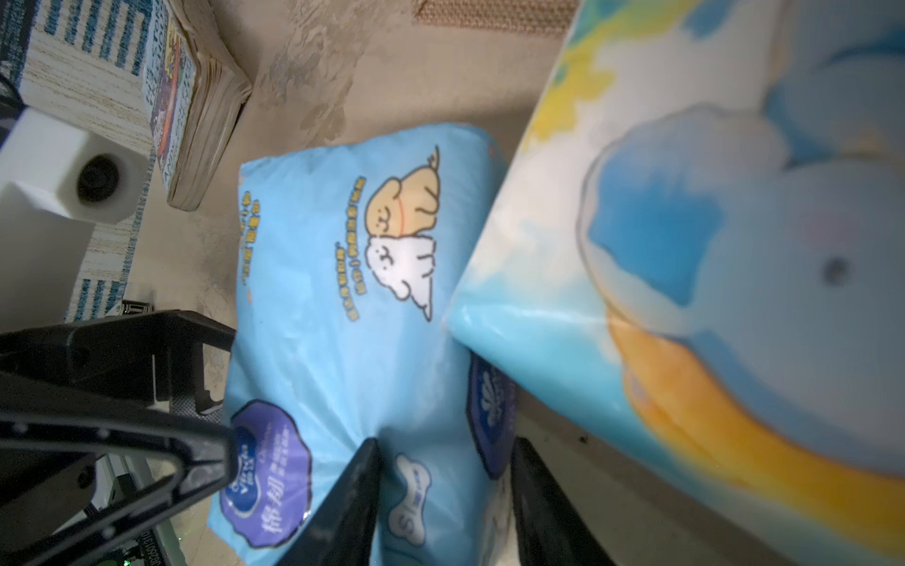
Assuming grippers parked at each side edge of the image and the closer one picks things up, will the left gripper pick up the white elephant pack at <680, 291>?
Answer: No.
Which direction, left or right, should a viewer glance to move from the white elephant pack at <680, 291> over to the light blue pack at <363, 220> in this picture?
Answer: Left.
